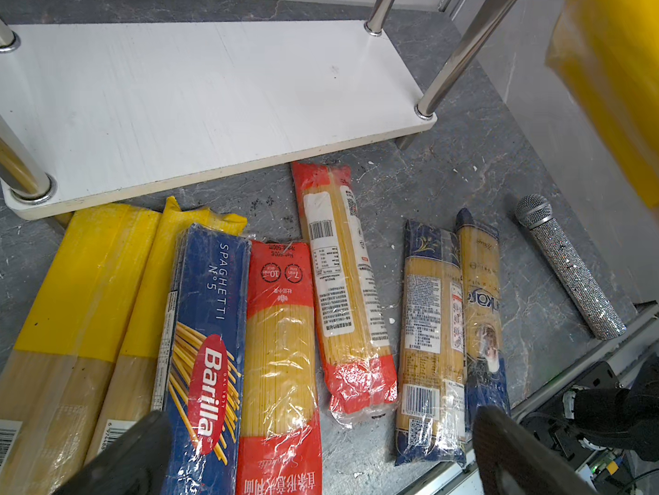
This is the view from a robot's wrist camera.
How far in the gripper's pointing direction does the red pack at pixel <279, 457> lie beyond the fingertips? Approximately 11 cm.
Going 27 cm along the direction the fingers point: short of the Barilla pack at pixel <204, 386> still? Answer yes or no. No.
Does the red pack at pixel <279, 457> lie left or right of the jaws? I'm going with left.
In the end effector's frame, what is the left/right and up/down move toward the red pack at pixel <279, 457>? The alignment correction needed for the red pack at pixel <279, 457> in gripper coordinates is 4 cm left and 18 cm down.
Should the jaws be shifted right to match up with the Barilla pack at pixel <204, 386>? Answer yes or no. No.
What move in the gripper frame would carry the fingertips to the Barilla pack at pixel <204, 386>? Move 9 cm left, 11 cm down and 12 cm forward.
